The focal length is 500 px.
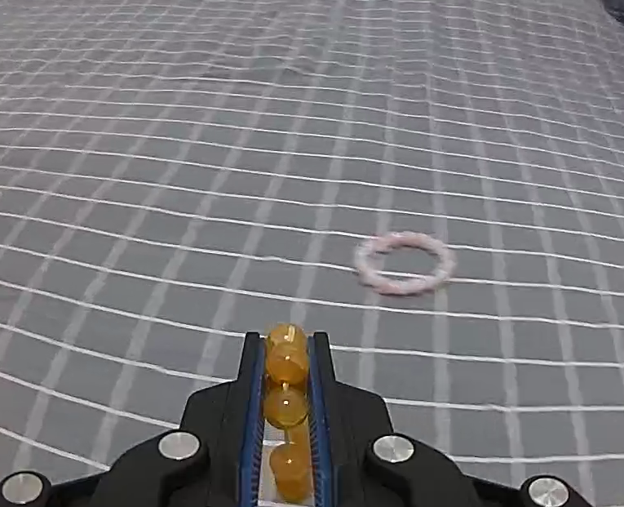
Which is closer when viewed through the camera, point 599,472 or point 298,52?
point 599,472

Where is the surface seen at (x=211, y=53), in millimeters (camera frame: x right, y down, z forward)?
(-139, -278, 651)

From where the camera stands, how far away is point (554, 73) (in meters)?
0.683

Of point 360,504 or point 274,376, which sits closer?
point 360,504

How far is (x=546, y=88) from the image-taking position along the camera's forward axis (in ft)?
2.123

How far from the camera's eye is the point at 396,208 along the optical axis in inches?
17.23

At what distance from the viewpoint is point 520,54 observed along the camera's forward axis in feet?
2.354

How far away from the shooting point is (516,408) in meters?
0.299

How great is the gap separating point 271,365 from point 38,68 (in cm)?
70.1

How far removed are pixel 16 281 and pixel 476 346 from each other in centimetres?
34.7

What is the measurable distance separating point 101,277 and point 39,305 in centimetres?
5.3

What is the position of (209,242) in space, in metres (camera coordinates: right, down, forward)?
(-0.081, -0.008, 0.392)

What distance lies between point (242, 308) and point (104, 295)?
10.4 centimetres

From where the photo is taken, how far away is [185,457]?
71 mm

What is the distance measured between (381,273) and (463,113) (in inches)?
11.95

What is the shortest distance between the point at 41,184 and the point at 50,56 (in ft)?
1.125

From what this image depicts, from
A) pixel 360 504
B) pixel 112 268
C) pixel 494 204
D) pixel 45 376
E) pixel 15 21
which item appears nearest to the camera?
pixel 360 504

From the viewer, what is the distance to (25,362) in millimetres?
297

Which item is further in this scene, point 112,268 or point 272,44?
point 272,44

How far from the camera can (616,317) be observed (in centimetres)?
35.4

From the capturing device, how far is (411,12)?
2.565 ft

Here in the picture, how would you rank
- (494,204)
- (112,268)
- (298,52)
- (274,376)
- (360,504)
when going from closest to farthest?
(360,504)
(274,376)
(112,268)
(494,204)
(298,52)

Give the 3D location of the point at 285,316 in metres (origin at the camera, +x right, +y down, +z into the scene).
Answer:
(-0.018, 0.043, 0.344)
